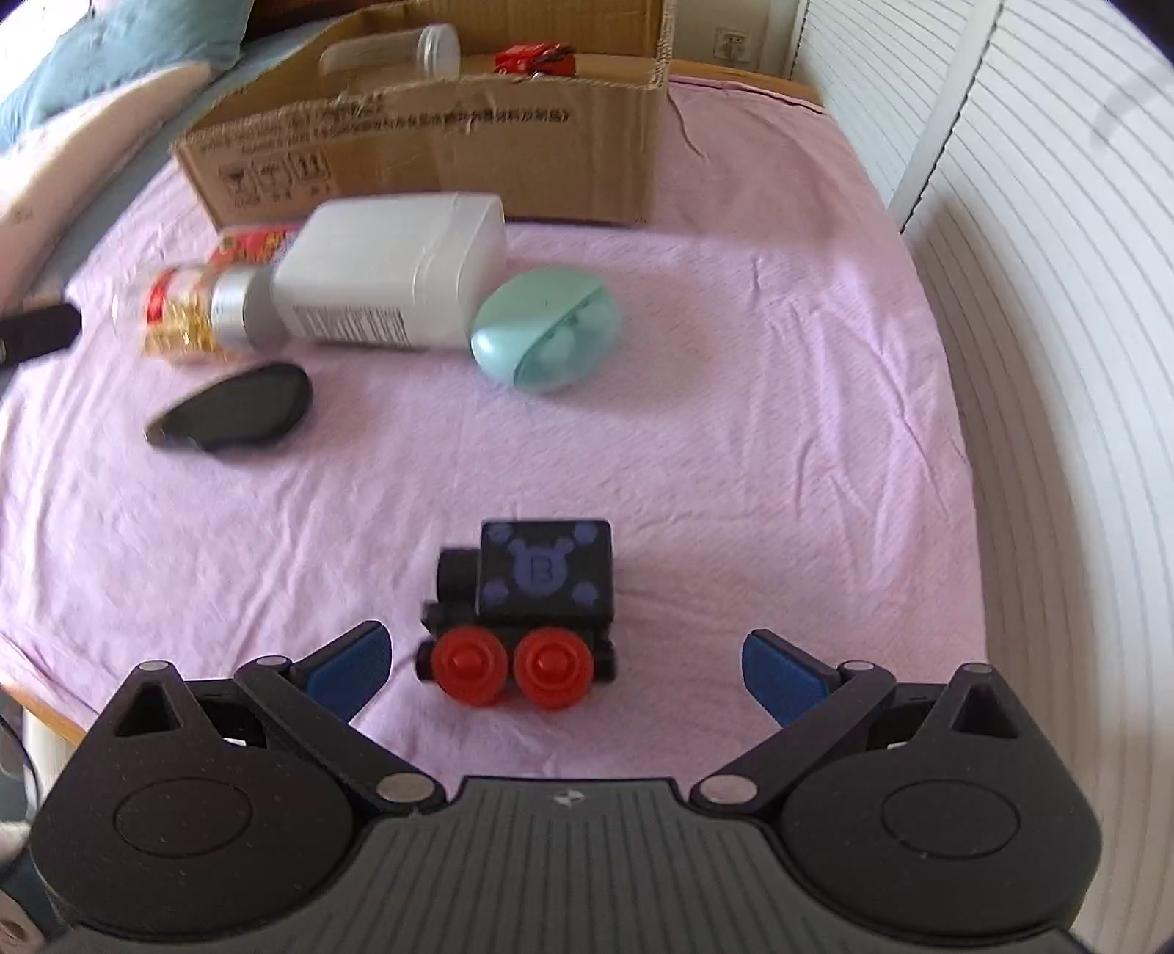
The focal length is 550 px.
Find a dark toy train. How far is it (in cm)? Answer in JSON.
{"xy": [525, 613], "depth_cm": 13.5}
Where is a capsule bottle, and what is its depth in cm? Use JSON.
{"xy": [183, 316], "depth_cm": 17.7}
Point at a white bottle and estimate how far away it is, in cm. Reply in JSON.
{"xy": [388, 268], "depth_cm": 17.4}
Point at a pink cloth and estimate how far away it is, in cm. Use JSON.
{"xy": [734, 456], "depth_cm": 18.5}
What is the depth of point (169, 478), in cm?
18.6
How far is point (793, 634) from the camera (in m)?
0.158
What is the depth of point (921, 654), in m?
0.150
